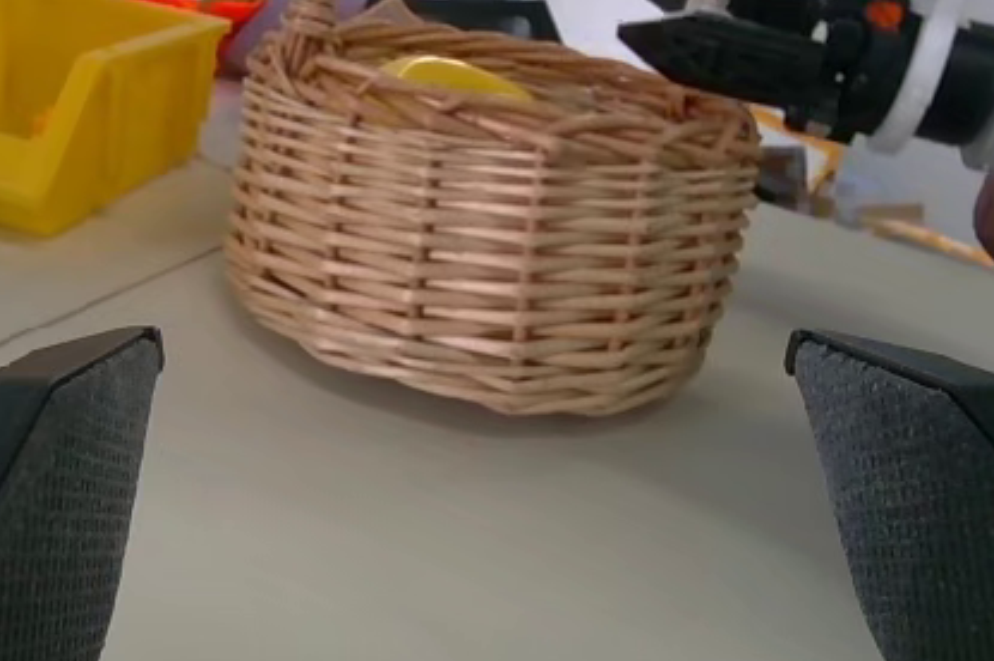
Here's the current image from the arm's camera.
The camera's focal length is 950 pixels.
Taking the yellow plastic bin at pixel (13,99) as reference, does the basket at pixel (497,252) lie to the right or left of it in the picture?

right

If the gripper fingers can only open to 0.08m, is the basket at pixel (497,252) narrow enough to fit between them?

no

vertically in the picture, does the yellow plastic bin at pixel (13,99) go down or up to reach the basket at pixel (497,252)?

down

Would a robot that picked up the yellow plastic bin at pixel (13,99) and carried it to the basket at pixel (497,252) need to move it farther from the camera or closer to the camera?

closer

